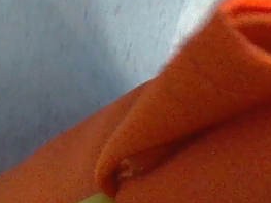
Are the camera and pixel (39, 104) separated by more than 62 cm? nope
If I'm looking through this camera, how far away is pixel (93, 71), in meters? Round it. 0.34 m
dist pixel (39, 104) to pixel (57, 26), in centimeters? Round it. 6 cm
